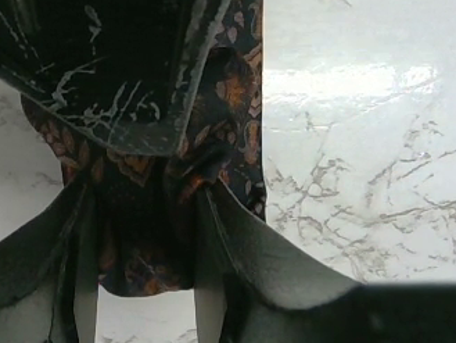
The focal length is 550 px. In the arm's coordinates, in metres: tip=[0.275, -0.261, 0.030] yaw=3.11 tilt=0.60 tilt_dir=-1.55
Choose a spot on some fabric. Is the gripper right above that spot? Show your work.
Fabric: pixel (143, 193)
Spot straight below the gripper: (147, 174)
Error right in the picture: about 0.001 m
Error up in the picture: about 0.007 m, after correcting for the viewing angle (in raw pixels, the point is below the landing spot)
Picture right, in the arm's axes = (cos(yaw), sin(yaw)) = (cos(3.11), sin(3.11)) = (-1.000, 0.032)
Picture up, in the arm's axes = (-sin(yaw), cos(yaw)) = (-0.032, -1.000)
Move = error right * picture right + error up * picture up = 0.001 * (-1.000, 0.032) + 0.007 * (-0.032, -1.000) = (-0.001, -0.007) m
Target = tip + move = (0.275, -0.261) + (-0.001, -0.007) = (0.274, -0.268) m
Distance to move = sqrt((-0.001)^2 + (-0.007)^2) = 0.007 m
Lined up (within 0.02 m)? 0.007 < 0.02, so yes
